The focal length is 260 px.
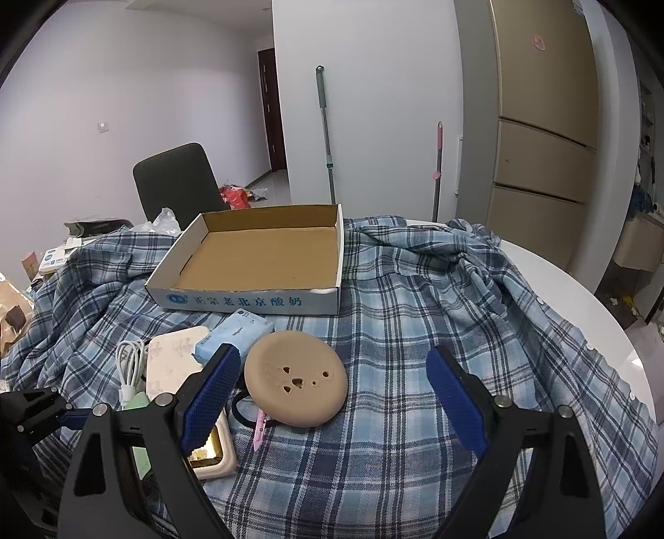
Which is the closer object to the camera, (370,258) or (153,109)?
(370,258)

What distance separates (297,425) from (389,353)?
106 mm

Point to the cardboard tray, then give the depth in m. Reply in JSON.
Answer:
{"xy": [266, 295], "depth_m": 0.247}

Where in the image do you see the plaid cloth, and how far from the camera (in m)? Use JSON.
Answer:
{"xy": [415, 311], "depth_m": 0.259}

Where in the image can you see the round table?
(581, 290)

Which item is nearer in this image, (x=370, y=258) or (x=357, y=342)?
(x=357, y=342)

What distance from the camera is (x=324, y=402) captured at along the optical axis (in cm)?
16.5

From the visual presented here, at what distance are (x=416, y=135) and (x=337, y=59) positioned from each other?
0.569m

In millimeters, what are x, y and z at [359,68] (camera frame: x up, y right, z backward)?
(1026, 139, -935)

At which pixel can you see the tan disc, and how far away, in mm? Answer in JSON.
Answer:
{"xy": [296, 378], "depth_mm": 174}

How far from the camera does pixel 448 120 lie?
1.007 metres

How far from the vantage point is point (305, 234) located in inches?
15.16

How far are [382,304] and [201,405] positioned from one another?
226 millimetres

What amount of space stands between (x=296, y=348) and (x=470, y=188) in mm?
1166

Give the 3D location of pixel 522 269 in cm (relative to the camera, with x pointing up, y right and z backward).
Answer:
(1.2, 28.7, -30.4)

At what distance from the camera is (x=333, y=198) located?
1.369 meters

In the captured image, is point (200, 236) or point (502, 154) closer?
point (200, 236)

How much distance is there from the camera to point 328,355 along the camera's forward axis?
0.199 metres

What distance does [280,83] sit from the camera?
1.030 m

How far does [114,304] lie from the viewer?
285 mm

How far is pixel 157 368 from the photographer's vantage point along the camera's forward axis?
0.183 metres
